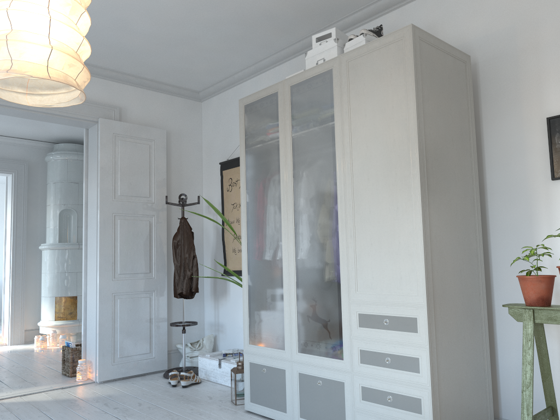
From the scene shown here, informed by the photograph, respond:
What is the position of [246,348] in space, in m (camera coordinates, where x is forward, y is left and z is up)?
(3.31, 0.23, -0.88)

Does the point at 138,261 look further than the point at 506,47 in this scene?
Yes

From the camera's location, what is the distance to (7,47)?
1511mm

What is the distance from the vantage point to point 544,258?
2617mm

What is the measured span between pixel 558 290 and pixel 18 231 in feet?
21.3

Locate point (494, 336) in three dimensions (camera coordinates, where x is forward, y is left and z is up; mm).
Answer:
(2801, -1240, -677)

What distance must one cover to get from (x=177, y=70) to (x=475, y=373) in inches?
141

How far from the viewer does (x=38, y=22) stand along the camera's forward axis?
1.53 m

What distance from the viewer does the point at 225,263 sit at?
4770mm

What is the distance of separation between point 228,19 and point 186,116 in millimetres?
1635

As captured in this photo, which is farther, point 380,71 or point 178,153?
point 178,153

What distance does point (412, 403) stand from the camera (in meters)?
2.35

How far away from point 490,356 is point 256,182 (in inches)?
155

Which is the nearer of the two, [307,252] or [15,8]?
[15,8]

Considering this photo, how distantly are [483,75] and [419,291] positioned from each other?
1450 mm

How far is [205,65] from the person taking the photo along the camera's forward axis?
445 centimetres

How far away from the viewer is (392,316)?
2.45 metres

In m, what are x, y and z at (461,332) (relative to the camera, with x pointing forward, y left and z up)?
(2.51, -0.94, -0.59)

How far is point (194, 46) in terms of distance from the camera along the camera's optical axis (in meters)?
4.06

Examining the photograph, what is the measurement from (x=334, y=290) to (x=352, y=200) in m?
2.52

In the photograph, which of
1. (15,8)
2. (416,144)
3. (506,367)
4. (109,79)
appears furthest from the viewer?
(109,79)

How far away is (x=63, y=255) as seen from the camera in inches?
256

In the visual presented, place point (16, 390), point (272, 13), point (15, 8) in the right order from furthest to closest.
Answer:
point (16, 390) → point (272, 13) → point (15, 8)
